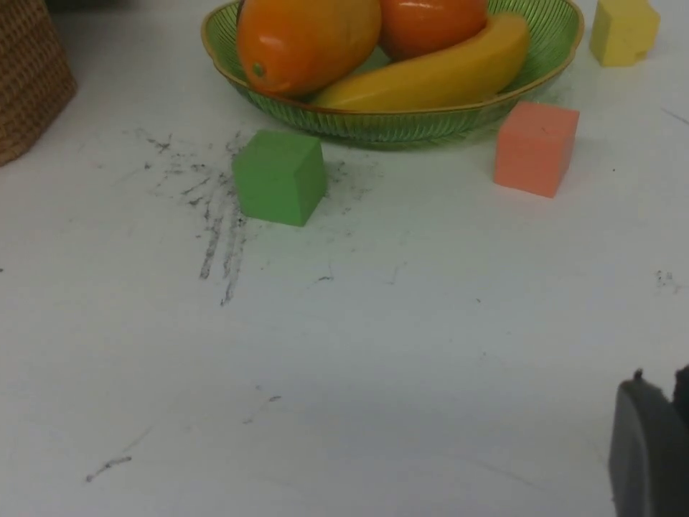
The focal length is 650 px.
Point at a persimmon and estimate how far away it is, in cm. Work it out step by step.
Location: (427, 26)
Edges: (381, 30), (481, 30)
Span in the image = 481 - 381 = 100 px
Real span ≈ 6.7 cm
Depth = focal length * real span / span in the image = 650 * 6.7 / 100 = 43.5 cm
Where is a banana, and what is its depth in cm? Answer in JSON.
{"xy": [456, 76], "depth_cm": 40.2}
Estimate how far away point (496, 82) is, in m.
0.423
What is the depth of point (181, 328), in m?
0.296
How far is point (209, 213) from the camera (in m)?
0.357
